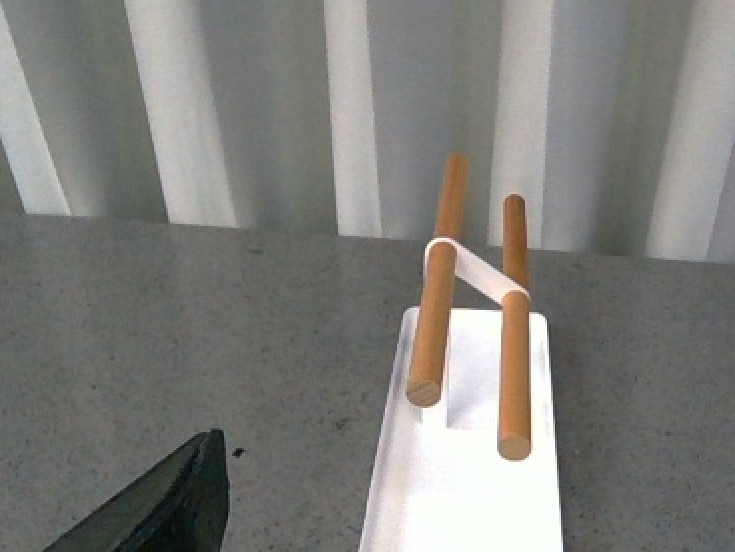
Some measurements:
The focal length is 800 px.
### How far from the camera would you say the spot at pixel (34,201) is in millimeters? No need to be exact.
Approximately 786 mm.

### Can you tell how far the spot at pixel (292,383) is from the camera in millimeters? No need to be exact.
Approximately 554 mm.

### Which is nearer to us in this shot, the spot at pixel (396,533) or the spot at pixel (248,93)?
The spot at pixel (396,533).

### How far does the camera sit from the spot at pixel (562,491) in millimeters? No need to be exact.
Approximately 452 mm.

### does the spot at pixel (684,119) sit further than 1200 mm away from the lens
No.

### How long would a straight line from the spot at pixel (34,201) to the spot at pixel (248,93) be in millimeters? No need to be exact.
Approximately 240 mm.

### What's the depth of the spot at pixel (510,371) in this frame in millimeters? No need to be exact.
Approximately 364 mm.

